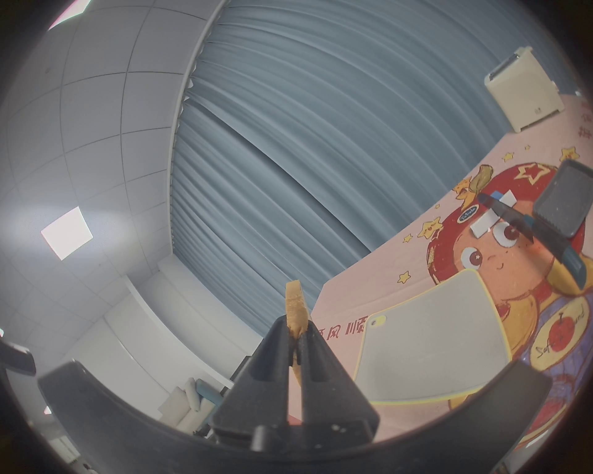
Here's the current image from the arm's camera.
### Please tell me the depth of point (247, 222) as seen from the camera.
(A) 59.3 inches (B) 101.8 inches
A

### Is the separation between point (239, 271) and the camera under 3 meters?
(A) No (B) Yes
B

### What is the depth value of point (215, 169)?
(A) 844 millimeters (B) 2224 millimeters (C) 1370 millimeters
C

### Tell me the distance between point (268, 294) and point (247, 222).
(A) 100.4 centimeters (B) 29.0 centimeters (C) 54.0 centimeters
A

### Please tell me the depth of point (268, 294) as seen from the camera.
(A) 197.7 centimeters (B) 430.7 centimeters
A

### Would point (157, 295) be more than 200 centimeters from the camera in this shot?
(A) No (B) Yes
B

